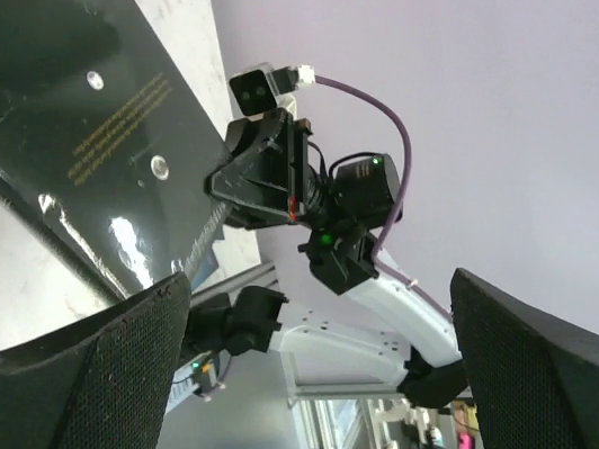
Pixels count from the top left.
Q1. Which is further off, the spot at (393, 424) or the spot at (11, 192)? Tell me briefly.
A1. Looks like the spot at (393, 424).

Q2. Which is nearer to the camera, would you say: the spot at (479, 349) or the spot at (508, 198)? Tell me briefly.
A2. It looks like the spot at (479, 349) is nearer.

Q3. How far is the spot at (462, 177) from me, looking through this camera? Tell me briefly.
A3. 797 millimeters from the camera.

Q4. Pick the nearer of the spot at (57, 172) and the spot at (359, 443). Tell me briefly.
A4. The spot at (57, 172) sits closer.

